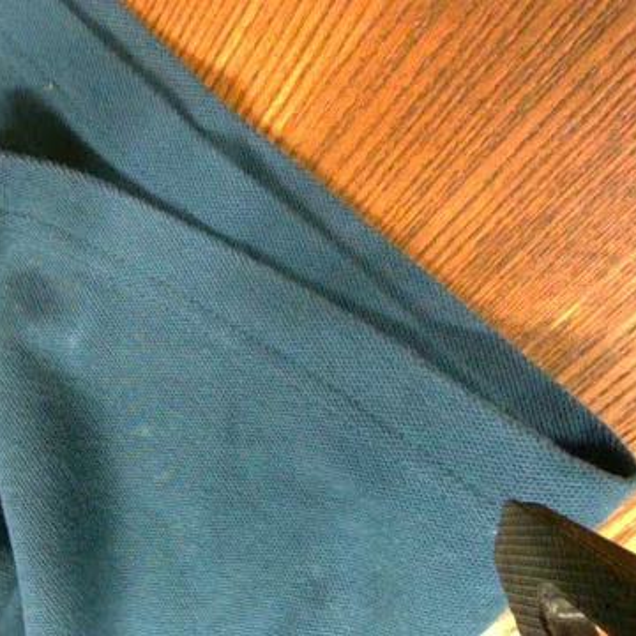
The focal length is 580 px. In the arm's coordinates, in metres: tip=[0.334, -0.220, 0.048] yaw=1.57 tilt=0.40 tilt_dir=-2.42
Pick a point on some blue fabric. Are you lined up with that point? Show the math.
Blue fabric: at (230, 430)
Spot straight below the gripper: (295, 423)
Offset right in the picture ≈ -0.018 m
Offset up in the picture ≈ -0.004 m
Picture right, in the arm's axes = (cos(yaw), sin(yaw)) = (cos(1.57), sin(1.57)) = (0.001, 1.000)
Picture up, in the arm's axes = (-sin(yaw), cos(yaw)) = (-1.000, 0.001)
Move = offset right × picture right + offset up × picture up = -0.018 × (0.001, 1.000) + (-0.004) × (-1.000, 0.001) = (0.004, -0.018) m
New position = tip + move = (0.334, -0.220) + (0.004, -0.018) = (0.338, -0.238) m
Distance to move = √(0.004² + (-0.018)²) = 0.018 m
Lined up (within 0.02 m)? 0.018 < 0.02, so yes
